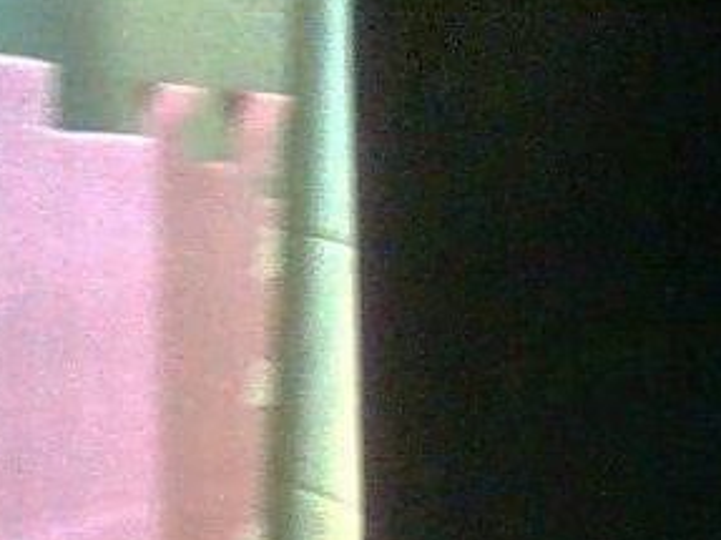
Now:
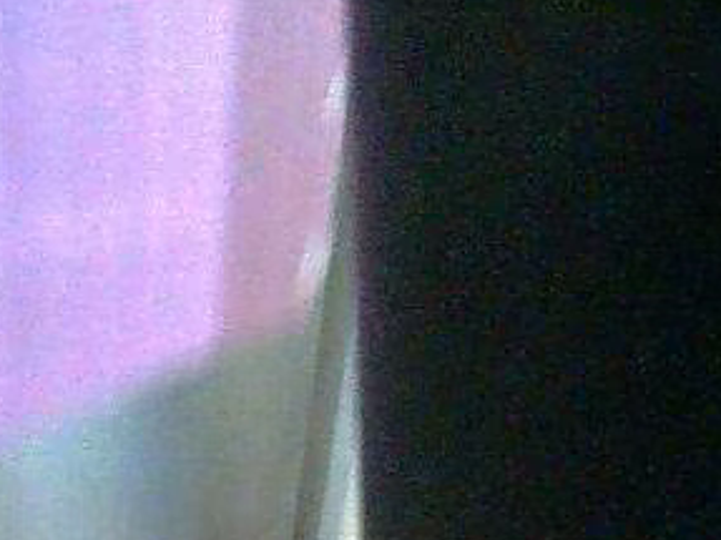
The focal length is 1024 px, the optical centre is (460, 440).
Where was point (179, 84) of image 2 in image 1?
[111, 398]
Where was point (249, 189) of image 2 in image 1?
[185, 483]
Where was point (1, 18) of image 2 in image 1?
out of view
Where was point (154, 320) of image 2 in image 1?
out of view
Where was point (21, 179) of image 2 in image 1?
out of view
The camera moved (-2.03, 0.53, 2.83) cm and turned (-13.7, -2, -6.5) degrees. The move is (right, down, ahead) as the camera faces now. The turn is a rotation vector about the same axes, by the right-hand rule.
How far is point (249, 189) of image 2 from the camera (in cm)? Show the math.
Match in image 1: (185, 483)
Lens distortion: small
Corrected for the turn = (185, 483) rotated by (13.7, 2, 6.5) degrees = (228, 206)
Disparity in x = 228 − 249 = -21 px
Pixels from centre = 228 − 460 = -232 px
Depth = (focal length × move right − pixels from centre × move ahead) ÷ disparity = (1024 × (-2.03) − (-232) × 2.83) ÷ (-21) = (-2078.72 − (-656.56)) ÷ (-21) = -1422.16 ÷ (-21) = 67.7 cm
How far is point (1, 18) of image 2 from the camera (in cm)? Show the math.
Match in image 1: out of view, so can't triangulate
Estimated depth ≈ 46.7 cm
